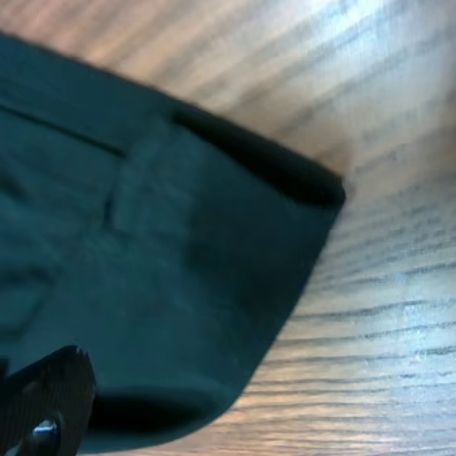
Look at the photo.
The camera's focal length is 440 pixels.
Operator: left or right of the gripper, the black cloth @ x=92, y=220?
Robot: Left
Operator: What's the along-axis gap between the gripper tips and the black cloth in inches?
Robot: 2.5 inches
